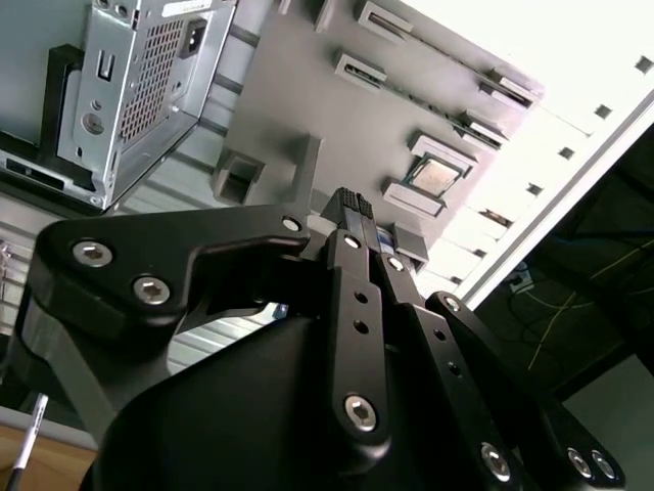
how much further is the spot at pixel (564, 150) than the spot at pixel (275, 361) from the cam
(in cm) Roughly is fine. 27cm
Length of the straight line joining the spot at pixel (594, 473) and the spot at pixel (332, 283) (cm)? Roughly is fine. 7cm
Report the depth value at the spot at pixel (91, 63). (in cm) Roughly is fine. 16cm
